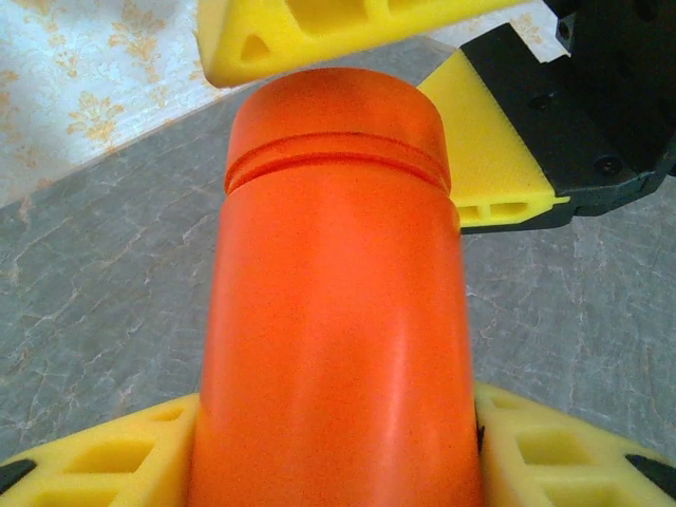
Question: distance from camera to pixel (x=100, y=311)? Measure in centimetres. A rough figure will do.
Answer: About 32 centimetres.

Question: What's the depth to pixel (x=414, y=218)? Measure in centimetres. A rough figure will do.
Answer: About 7 centimetres.

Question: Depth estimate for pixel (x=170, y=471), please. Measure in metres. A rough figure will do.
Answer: It's 0.06 metres away.

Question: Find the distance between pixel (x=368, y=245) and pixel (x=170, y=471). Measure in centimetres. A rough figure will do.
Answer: My estimate is 5 centimetres.

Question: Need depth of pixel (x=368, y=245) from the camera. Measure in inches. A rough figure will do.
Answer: It's about 3 inches away.

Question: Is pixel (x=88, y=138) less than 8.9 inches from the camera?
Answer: no

